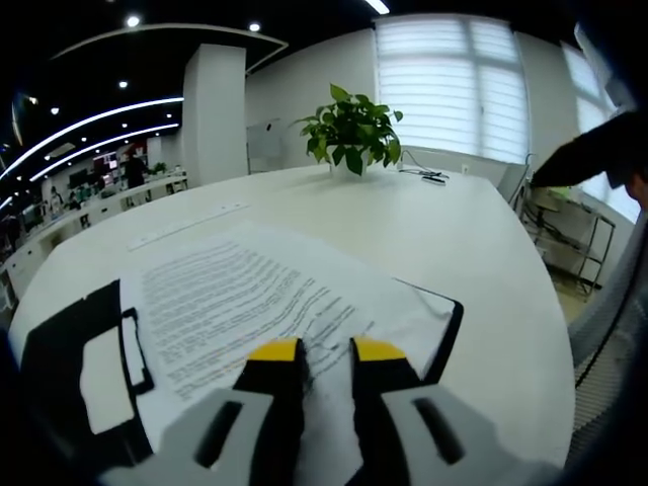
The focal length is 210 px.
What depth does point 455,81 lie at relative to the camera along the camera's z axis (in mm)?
1406

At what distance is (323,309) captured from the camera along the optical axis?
0.477ft

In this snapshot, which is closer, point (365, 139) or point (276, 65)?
point (365, 139)

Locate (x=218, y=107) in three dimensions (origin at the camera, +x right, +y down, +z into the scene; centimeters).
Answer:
(-137.7, -171.5, 204.7)

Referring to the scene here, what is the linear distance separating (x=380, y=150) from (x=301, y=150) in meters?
2.41

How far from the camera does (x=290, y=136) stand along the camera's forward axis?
9.451ft

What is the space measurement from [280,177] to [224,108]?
2220mm

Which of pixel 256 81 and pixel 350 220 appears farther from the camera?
pixel 256 81

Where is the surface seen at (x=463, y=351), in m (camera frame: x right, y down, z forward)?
(0.093, 0.075, 0.109)

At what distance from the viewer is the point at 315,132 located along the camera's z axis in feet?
2.33

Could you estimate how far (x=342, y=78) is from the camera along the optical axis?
2.12m

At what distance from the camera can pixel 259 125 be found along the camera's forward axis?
9.594 feet

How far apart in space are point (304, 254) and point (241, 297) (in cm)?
8.3

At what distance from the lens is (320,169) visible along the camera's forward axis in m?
1.10

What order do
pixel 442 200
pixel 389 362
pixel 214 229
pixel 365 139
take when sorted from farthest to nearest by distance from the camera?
1. pixel 365 139
2. pixel 442 200
3. pixel 214 229
4. pixel 389 362

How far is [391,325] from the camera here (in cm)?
12.6

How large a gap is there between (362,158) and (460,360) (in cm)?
72.1
